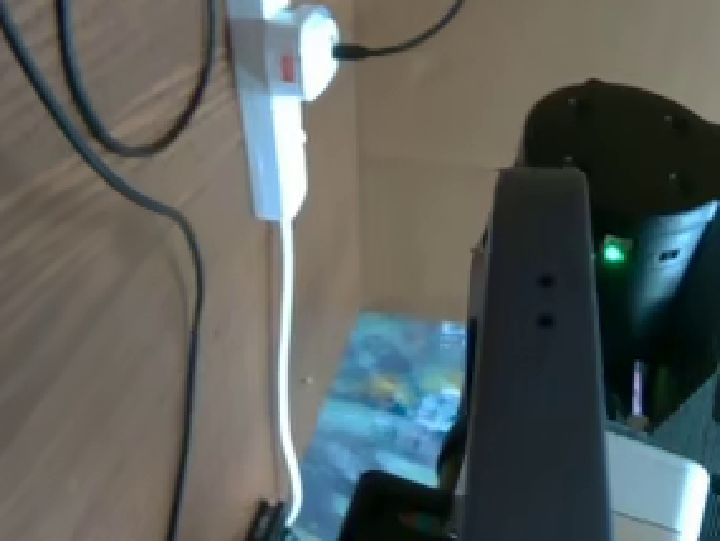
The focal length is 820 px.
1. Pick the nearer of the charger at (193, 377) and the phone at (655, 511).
phone
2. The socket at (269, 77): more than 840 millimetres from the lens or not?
no
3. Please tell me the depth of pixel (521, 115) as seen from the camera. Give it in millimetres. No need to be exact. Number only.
892
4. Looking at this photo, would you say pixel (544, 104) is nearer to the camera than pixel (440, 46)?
yes
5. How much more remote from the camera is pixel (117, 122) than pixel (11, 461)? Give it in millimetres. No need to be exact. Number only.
65
